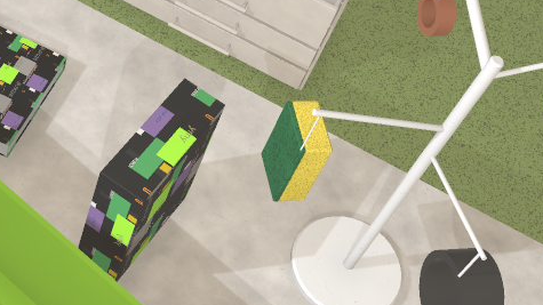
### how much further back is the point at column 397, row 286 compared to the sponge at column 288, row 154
0.25 metres farther.

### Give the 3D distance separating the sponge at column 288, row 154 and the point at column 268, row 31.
Approximately 1.55 metres.

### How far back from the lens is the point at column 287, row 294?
The camera is 1.37 metres from the point at column 287, row 294.

